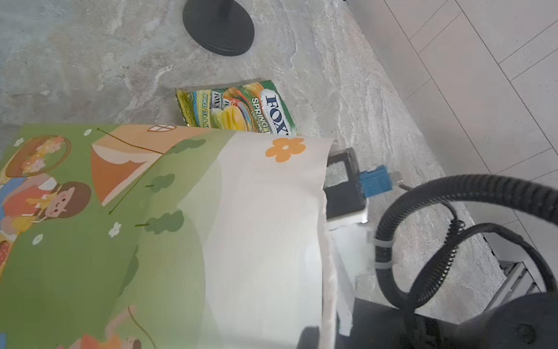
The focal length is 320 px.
Relative to the spot at pixel column 98, row 122, how far back does the spot at pixel column 473, row 36 sit in m? -> Approx. 0.173 m.
Does the spot at pixel column 445, row 159 sit beyond the 0.4 m mark from the camera? Return a boolean. -> True
Nearer to camera: the spot at pixel column 43, row 225, or the spot at pixel column 360, row 97? -> The spot at pixel column 43, row 225.
Say the depth of the spot at pixel column 343, row 5. [m] -> Approx. 0.681 m.
Judging from the image, how far is the spot at pixel column 98, row 122 from the spot at pixel column 463, row 95 in m? -> Approx. 0.640 m.
